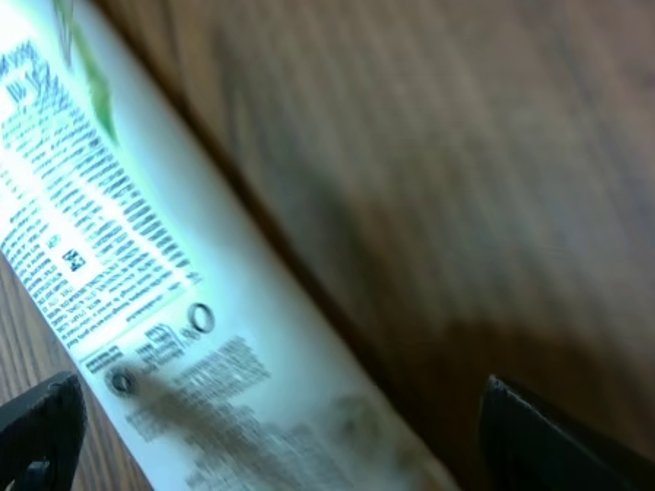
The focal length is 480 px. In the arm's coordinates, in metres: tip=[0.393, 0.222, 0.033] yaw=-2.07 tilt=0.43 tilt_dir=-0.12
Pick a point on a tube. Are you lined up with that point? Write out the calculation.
Tube: pixel (246, 405)
Where the gripper would land: (280, 395)
Offset right in the image ≈ -0.007 m
Offset up in the image ≈ -0.002 m
Image right, in the arm's axes = (cos(yaw), sin(yaw)) = (cos(-2.07), sin(-2.07)) = (-0.479, -0.878)
Image up, in the arm's axes = (-sin(yaw), cos(yaw)) = (0.878, -0.479)
Move = offset right × image right + offset up × image up = -0.007 × (-0.479, -0.878) + (-0.002) × (0.878, -0.479) = (0.002, 0.007) m
New position = tip + move = (0.393, 0.222) + (0.002, 0.007) = (0.395, 0.229) m
Length of the move = √(0.002² + 0.007²) = 0.007 m
Lined up (within 0.02 m)? 0.007 < 0.02, so yes
